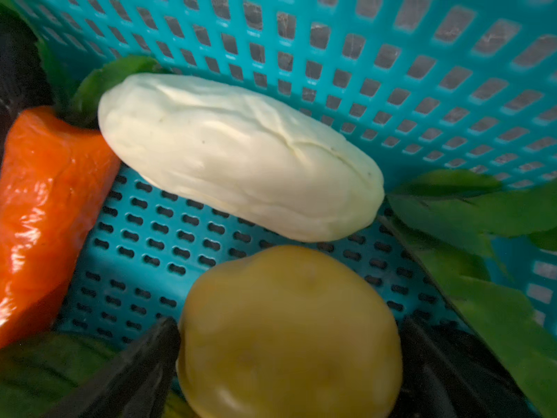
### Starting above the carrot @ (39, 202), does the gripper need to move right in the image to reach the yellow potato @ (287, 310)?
yes

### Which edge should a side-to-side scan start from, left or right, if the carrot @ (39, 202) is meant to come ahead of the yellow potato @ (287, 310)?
left

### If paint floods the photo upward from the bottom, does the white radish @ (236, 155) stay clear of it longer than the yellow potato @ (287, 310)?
yes

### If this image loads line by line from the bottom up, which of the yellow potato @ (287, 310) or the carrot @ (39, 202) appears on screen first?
the yellow potato

